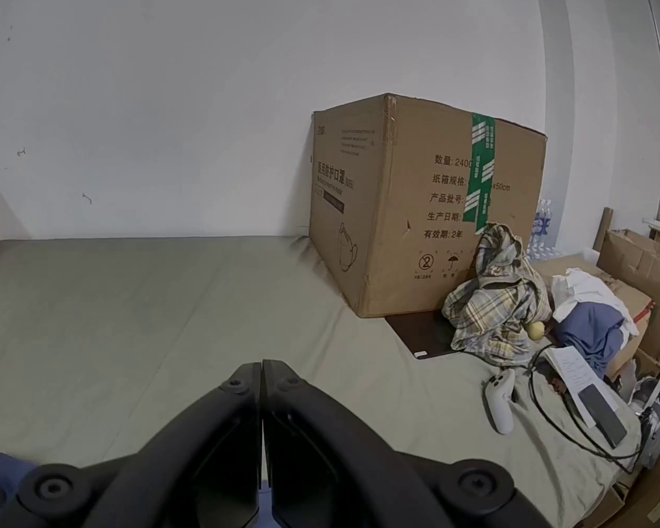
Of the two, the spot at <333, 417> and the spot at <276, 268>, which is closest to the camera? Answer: The spot at <333, 417> is nearer the lens.
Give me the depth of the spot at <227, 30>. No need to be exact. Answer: I'd estimate 0.80 m.
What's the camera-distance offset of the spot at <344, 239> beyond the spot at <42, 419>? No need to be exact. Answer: Around 0.54 m, I think.
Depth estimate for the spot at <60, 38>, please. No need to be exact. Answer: Estimated at 0.57 m.
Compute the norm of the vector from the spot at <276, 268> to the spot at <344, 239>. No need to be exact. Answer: I get 0.23 m.
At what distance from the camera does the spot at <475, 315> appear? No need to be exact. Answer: Roughly 0.59 m.
